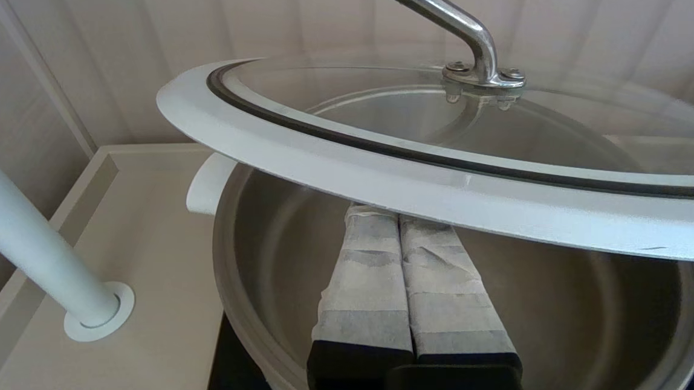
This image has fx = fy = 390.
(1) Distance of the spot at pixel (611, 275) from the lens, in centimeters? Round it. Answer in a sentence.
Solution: The spot at pixel (611, 275) is at a depth of 31 centimeters.
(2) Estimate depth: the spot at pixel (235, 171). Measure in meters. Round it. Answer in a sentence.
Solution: The spot at pixel (235, 171) is at a depth of 0.31 meters.
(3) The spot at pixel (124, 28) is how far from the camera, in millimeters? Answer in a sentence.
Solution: In this image, the depth of the spot at pixel (124, 28) is roughly 404 millimeters.
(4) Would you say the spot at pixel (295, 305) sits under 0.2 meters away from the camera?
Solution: No.
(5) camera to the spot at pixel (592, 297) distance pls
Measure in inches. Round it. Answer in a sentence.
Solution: Looking through the camera, the spot at pixel (592, 297) is about 12 inches away.
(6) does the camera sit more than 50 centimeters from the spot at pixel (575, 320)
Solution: No.
